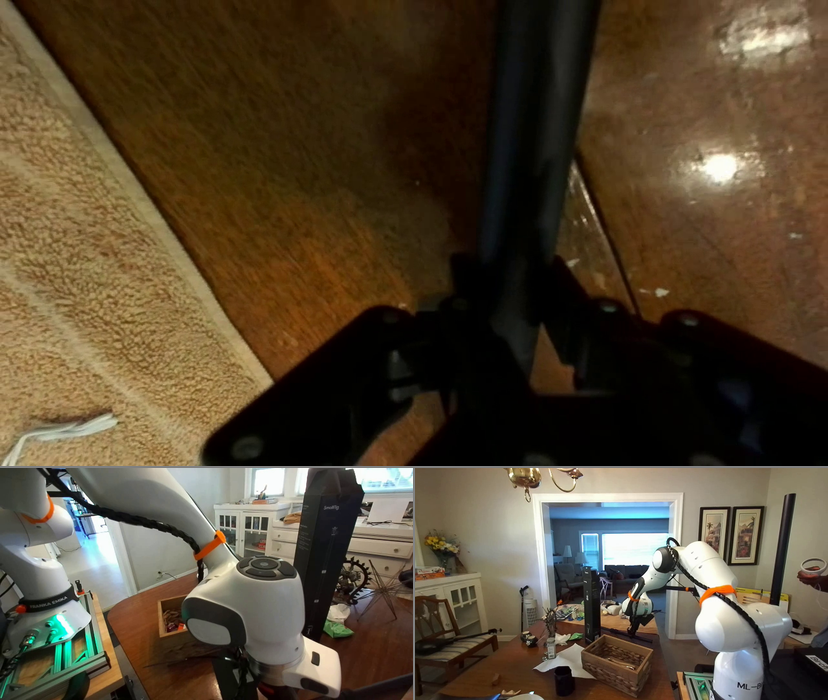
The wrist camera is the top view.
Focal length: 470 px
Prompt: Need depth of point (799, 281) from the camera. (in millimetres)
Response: The camera is 186mm from point (799, 281).

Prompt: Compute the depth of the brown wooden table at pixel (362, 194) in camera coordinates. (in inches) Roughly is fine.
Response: Approximately 7in.

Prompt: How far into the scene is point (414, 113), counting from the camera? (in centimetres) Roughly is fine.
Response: Point (414, 113) sits about 16cm away.

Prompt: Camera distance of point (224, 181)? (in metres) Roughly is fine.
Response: Somewhere near 0.18m.

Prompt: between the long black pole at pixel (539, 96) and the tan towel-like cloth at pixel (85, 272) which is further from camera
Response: Probably the tan towel-like cloth.

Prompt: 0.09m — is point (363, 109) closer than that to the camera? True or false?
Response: false

